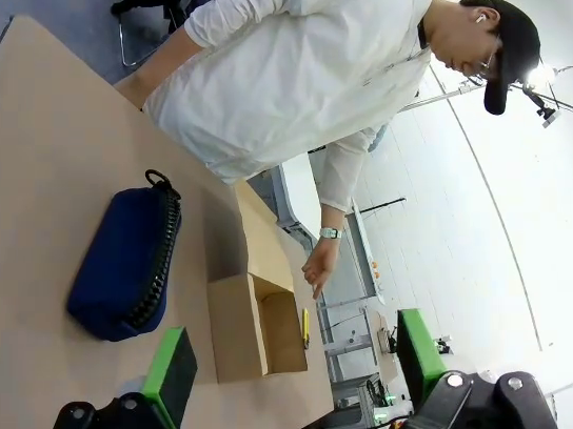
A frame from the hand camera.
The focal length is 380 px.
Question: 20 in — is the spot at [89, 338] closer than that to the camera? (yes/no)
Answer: Yes

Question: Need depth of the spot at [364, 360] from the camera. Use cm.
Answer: 391.7

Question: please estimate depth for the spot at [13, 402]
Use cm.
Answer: 25.4

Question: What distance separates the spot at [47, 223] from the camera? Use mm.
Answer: 368

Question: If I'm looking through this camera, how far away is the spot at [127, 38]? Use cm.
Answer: 213.2

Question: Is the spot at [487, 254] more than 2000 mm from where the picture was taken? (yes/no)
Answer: Yes

